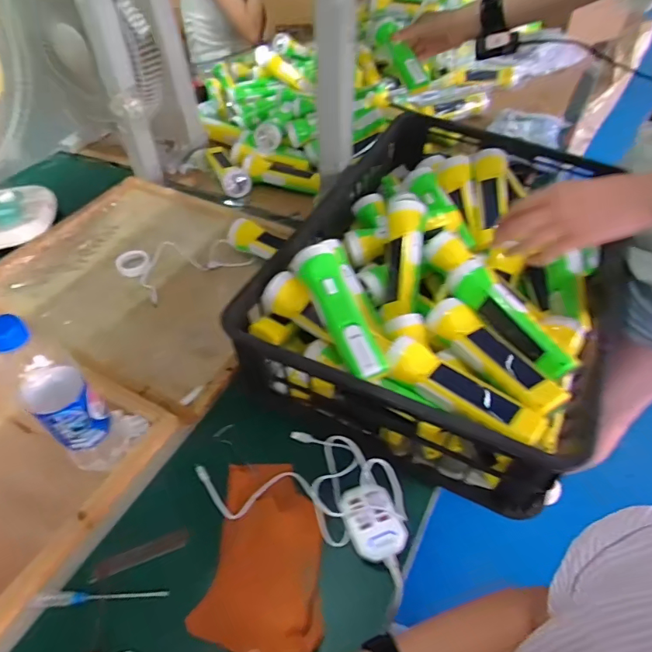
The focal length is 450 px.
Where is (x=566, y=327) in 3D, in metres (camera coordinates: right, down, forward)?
(0.301, 0.001, 0.564)

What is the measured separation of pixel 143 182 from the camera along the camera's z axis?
0.936 meters

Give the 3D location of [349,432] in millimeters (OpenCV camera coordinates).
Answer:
(29, 130, 548)

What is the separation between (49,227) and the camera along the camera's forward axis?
2.873 feet

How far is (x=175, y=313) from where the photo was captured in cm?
73.0

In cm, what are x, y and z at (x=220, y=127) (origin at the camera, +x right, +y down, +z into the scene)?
(-25.8, -48.2, 109.3)

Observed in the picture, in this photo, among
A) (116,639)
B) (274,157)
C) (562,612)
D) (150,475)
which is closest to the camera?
(562,612)

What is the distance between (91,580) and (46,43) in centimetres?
98.1

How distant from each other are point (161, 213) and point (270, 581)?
0.708 m

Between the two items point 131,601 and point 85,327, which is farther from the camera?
point 85,327

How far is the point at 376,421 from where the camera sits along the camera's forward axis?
0.511 meters

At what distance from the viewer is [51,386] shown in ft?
1.415

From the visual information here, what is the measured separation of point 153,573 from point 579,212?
0.861m

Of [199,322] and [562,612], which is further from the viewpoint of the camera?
[199,322]

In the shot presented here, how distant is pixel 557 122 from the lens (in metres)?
1.128

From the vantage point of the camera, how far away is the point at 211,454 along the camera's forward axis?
0.562m

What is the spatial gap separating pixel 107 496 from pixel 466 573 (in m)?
1.087

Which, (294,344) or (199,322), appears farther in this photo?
(199,322)

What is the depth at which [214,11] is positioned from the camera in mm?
1644

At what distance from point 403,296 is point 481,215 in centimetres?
25.5

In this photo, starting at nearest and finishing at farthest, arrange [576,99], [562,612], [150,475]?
[562,612] → [150,475] → [576,99]

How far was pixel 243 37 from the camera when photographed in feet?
5.509

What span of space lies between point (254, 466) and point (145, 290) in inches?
14.63
